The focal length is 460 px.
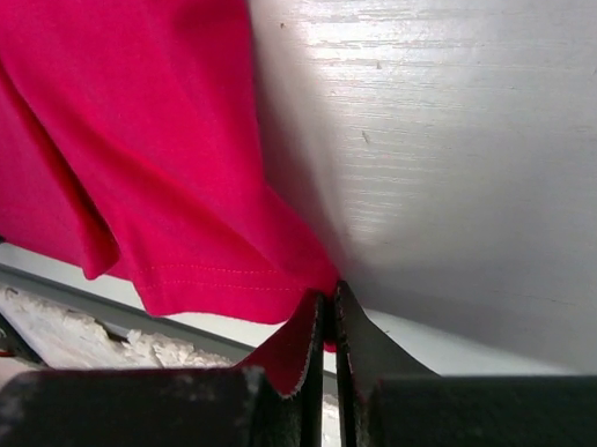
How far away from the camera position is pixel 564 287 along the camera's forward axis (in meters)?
0.104

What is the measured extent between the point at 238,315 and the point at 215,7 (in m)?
0.112

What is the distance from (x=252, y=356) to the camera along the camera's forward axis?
9.1cm

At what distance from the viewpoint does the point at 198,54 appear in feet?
0.374

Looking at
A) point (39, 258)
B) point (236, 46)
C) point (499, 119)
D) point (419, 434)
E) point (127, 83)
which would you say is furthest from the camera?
point (39, 258)

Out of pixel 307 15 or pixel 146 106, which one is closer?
pixel 307 15

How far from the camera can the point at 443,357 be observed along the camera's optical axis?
5.55 inches

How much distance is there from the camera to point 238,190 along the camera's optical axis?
134 mm

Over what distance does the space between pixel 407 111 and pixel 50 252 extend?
0.212 metres

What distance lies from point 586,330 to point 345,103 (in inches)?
3.25

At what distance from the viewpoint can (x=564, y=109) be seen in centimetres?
8.2

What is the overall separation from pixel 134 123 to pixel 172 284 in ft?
0.242

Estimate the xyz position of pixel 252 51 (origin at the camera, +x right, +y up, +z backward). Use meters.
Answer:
(-0.011, 0.042, -0.112)

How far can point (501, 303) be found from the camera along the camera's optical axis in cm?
11.6

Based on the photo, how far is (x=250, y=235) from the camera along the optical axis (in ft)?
0.466

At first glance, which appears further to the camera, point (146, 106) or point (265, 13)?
point (146, 106)

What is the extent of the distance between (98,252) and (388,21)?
16.4 cm

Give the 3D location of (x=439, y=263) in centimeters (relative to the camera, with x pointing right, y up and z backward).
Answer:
(3.8, -1.1, -12.0)

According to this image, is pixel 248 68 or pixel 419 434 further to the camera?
pixel 248 68

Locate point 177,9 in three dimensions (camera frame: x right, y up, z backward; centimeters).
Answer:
(-2.8, 5.0, -10.9)

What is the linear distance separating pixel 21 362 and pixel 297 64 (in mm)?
444

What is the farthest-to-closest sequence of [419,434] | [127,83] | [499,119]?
[127,83], [499,119], [419,434]

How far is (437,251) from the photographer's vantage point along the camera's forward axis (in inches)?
4.63
